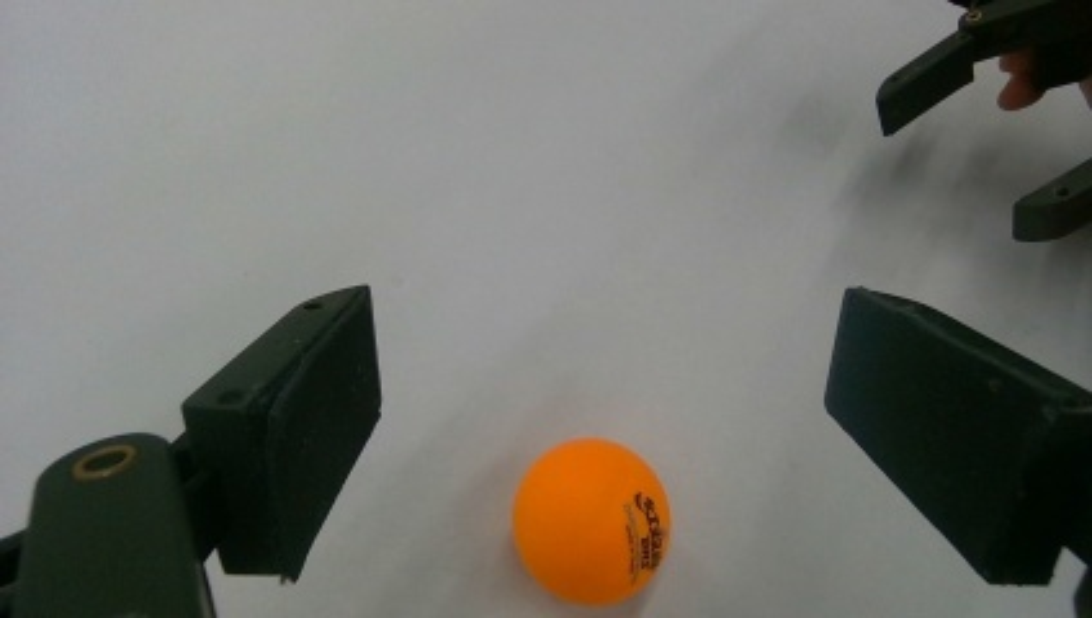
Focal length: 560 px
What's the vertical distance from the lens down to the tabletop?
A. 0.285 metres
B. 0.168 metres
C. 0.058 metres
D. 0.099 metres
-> B.
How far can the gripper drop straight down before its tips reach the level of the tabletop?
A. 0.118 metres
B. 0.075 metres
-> B.
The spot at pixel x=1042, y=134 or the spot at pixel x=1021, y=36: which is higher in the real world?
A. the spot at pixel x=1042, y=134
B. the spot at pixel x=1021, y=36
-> B.
